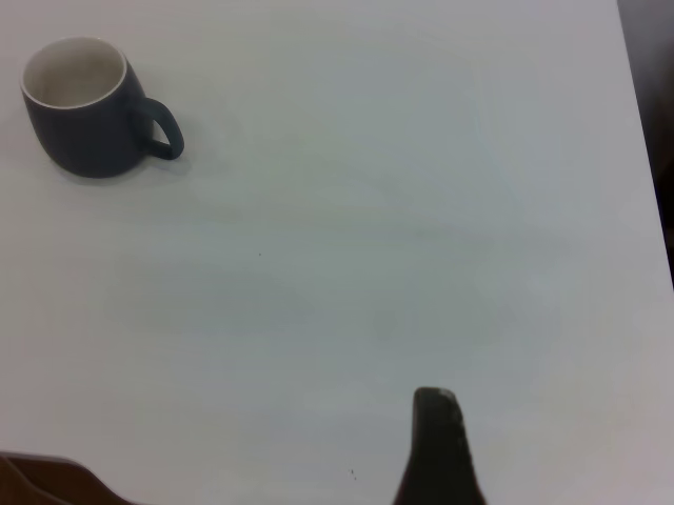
[request] Find the depth of point (102, 87). (Unit: cm) Round it. Reply in plain English.
[reply] Point (102, 87) sits about 55 centimetres away.
[request] Is point (237, 77) set back farther from the camera than point (539, 267)?
[reply] yes
[request] Find the real distance, not the image one, between point (539, 267) and point (40, 108). (Unit: cm) Round it. Reply in plain English.
[reply] Around 41 centimetres.
